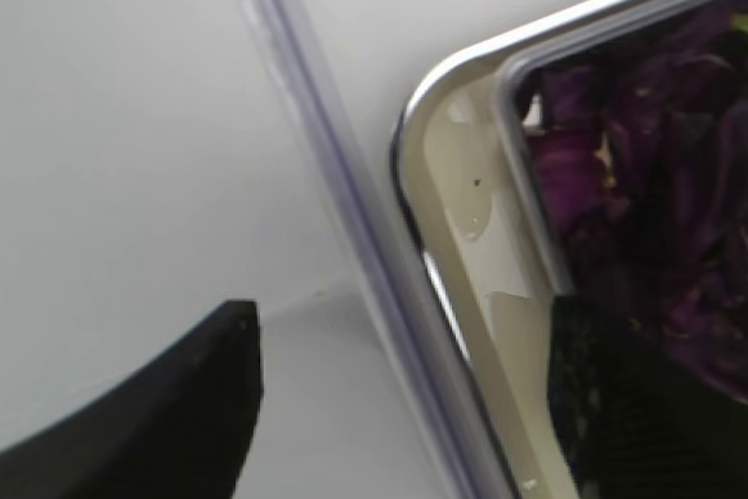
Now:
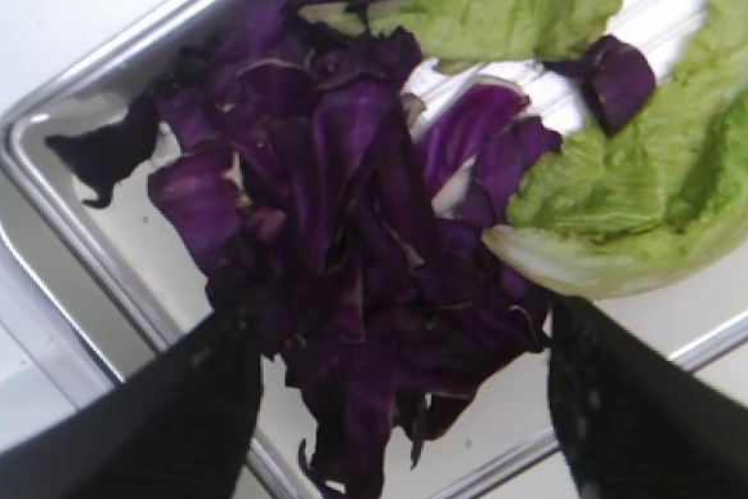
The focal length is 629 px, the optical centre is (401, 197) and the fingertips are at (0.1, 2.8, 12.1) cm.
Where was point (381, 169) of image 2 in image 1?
out of view
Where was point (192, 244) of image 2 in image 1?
[552, 213]
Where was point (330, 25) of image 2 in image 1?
out of view
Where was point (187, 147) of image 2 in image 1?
[558, 121]
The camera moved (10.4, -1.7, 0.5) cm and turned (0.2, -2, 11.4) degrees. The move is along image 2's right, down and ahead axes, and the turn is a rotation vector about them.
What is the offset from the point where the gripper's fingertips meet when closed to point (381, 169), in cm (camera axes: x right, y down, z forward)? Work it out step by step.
Match in image 1: out of view, so can't triangulate
Depth by eye: about 16.0 cm
Right of the camera = (x - centre x) * depth / focal length = (381 - 401) * 16.0 / 629 = -0.5 cm
Down from the camera = (y - centre y) * depth / focal length = (169 - 197) * 16.0 / 629 = -0.7 cm
Offset = (right, down, depth) - fingertips = (-0.5, -0.7, 16.0) - (0.1, 2.8, 12.1) = (-0.6, -3.5, 3.9) cm
Between the fingers? no
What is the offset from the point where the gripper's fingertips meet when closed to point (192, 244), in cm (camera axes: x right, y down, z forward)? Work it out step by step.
Match in image 1: (552, 213)
Lens distortion: small
Corrected for the turn = (552, 213) rotated by (-0.2, 2, -11.4) degrees = (576, 183)
Parallax in x = 576 - 192 = 384 px
Pixels from centre = 576 - 401 = 175 px
Depth = (focal length * move right - pixels from centre * move ahead) / parallax = (629 * 10.4 - 175 * 0.5) / 384 = (6541.6 - 87.5) / 384 = 6454.1 / 384 = 16.8 cm
Right of the camera = (x - centre x) * depth / focal length = (192 - 401) * 16.8 / 629 = -5.6 cm
Down from the camera = (y - centre y) * depth / focal length = (244 - 197) * 16.8 / 629 = 1.3 cm
Offset = (right, down, depth) - fingertips = (-5.6, 1.3, 16.8) - (0.1, 2.8, 12.1) = (-5.7, -1.5, 4.7) cm
Between the fingers? no
